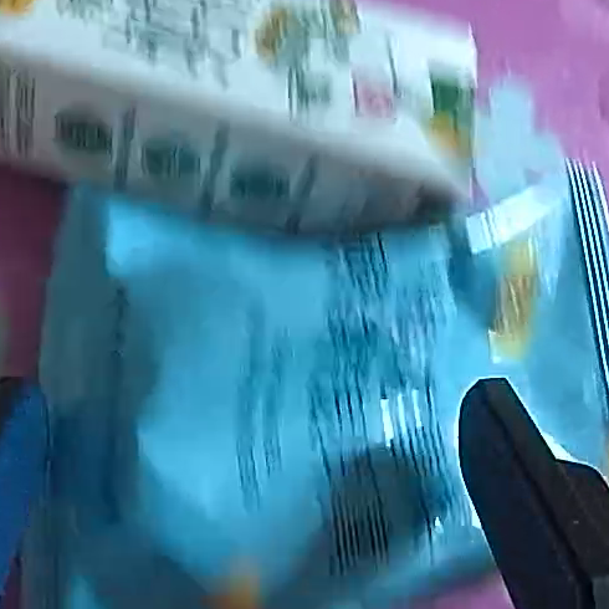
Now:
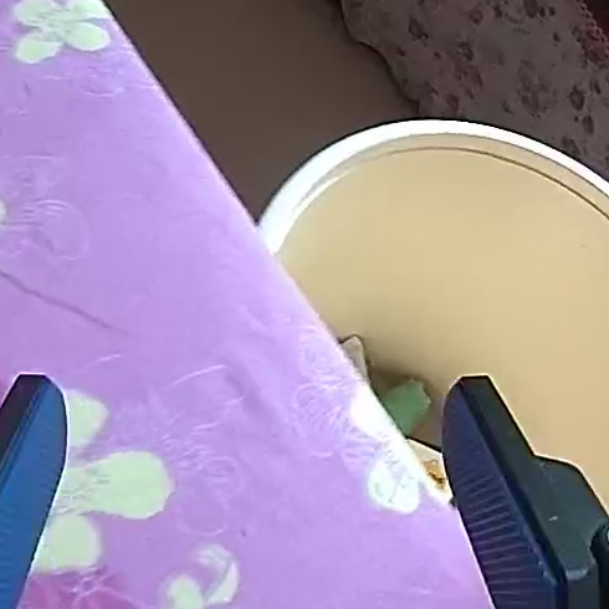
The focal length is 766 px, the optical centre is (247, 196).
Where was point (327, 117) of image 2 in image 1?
out of view
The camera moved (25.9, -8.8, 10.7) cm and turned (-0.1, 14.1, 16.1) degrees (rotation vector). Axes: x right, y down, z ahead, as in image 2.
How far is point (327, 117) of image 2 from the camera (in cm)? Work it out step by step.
Same point in image 1: out of view, so can't triangulate
Depth by eye ≈ 87.5 cm
